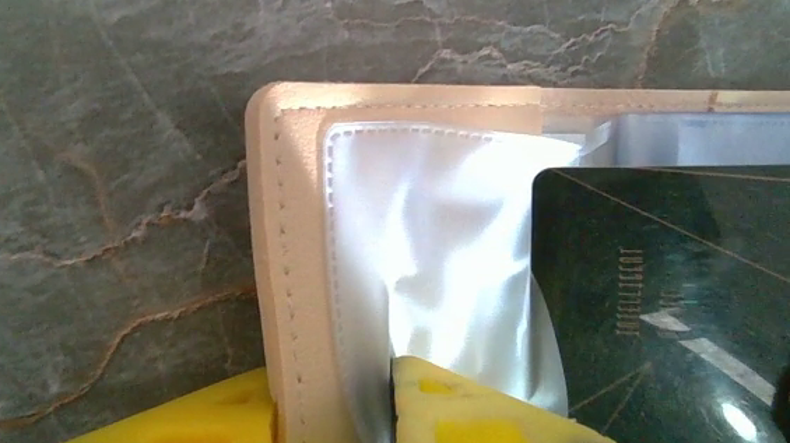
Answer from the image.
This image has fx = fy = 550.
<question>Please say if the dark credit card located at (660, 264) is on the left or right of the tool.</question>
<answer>right</answer>
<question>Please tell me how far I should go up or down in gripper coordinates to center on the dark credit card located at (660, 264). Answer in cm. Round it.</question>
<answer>2 cm up</answer>
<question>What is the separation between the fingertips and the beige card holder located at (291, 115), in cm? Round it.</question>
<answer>5 cm</answer>
